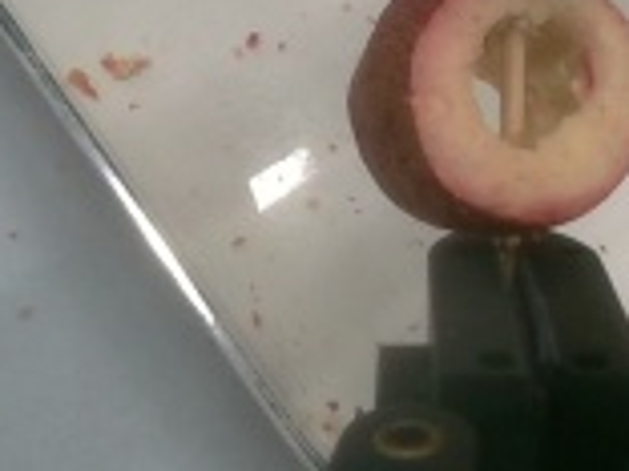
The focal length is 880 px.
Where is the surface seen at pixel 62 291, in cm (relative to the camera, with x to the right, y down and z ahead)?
(-3.5, 0.8, 12.8)

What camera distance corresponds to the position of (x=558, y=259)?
86 mm

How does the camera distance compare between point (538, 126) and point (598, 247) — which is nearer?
point (538, 126)

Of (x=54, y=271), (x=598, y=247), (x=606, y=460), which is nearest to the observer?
(x=606, y=460)

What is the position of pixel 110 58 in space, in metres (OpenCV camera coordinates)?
(-0.031, -0.027, 0.141)

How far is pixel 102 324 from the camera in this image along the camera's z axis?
127 millimetres

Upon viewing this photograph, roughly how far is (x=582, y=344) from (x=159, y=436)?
2.67 inches

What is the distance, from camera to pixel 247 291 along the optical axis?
13.3 centimetres

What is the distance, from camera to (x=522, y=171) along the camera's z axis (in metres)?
0.076

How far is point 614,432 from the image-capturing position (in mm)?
73

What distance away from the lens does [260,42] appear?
0.492 ft

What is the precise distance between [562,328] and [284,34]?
90mm

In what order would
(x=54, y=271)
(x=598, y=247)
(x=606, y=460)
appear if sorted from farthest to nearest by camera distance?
(x=598, y=247), (x=54, y=271), (x=606, y=460)

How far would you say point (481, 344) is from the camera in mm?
79

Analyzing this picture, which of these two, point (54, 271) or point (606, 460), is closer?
point (606, 460)

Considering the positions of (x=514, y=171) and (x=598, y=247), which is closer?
(x=514, y=171)

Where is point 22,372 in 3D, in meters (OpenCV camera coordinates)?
(-0.038, 0.018, 0.122)

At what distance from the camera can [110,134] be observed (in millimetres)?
136

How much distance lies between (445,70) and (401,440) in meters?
0.031

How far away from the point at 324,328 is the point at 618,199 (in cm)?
6.7

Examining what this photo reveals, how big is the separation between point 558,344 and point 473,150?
0.019 m

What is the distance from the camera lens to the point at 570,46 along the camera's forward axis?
0.076 m

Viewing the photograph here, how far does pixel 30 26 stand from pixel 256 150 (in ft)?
0.126
